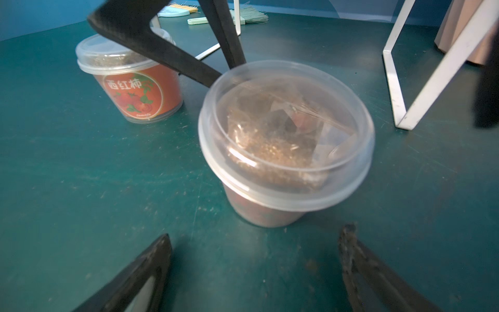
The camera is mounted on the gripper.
Only counting the approach direction, the tomato-label cup at [135, 91] is forward of the fingertip plane by four inches.
To be aimed dead at the tomato-label cup at [135, 91], I should move in my camera view up.
Compared with the fingertips, the tomato-label cup at [135, 91] sits off to the side by four inches to the left.
